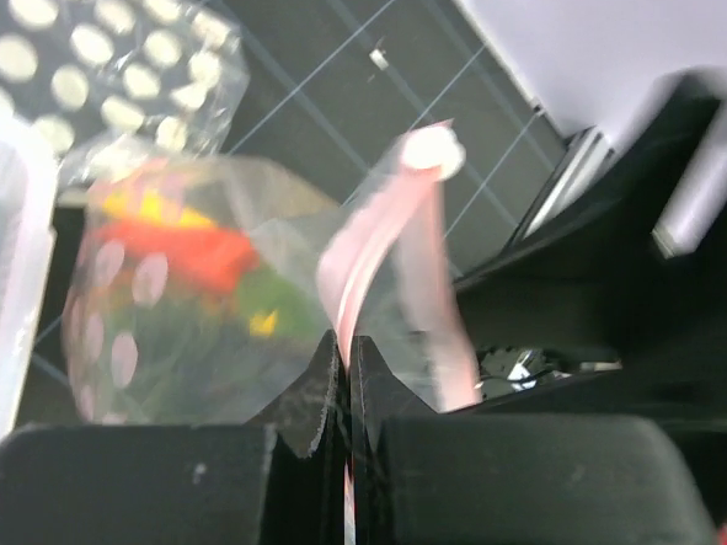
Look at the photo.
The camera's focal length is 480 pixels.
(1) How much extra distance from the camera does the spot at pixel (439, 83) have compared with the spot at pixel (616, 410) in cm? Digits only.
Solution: 43.9
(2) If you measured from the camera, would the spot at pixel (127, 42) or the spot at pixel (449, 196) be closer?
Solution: spot at pixel (127, 42)
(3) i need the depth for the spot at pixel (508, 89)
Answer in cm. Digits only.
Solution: 59.9
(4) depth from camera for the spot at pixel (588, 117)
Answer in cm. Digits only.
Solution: 66.5
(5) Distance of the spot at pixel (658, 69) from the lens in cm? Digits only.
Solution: 56.5
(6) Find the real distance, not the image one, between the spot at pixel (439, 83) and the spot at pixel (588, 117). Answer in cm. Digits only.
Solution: 25.2
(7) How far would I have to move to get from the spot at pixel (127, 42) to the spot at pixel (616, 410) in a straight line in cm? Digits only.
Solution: 43.2
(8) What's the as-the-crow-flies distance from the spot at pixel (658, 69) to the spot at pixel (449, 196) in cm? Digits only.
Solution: 29.2
